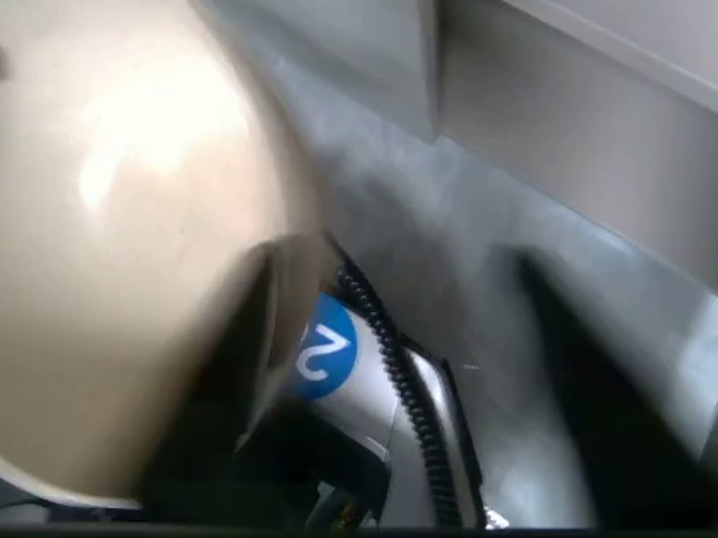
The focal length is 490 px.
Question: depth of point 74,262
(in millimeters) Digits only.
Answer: 160

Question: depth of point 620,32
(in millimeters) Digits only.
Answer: 232

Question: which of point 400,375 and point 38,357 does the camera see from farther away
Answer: point 400,375

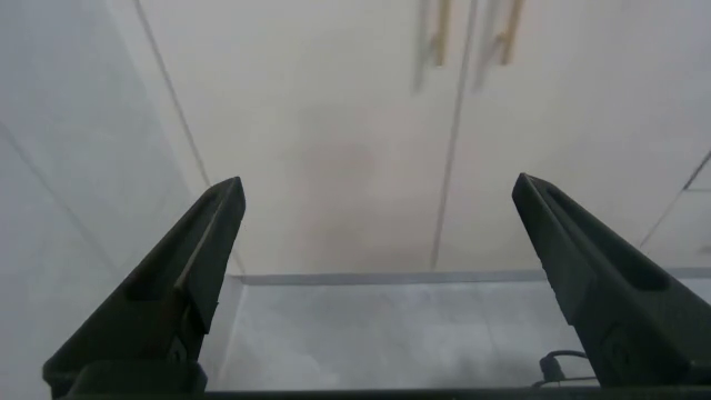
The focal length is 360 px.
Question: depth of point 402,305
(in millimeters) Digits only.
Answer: 822

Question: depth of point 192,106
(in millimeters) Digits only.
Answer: 504

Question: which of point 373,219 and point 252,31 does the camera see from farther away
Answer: point 373,219

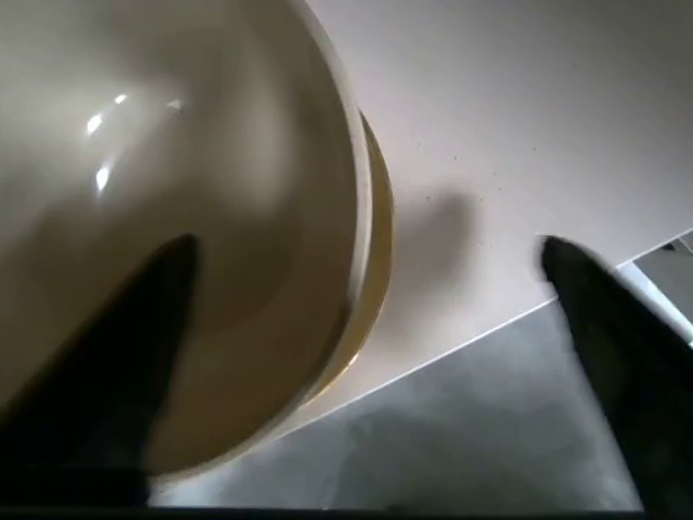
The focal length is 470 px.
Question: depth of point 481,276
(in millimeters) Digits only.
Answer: 168

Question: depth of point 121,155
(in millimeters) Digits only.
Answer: 174

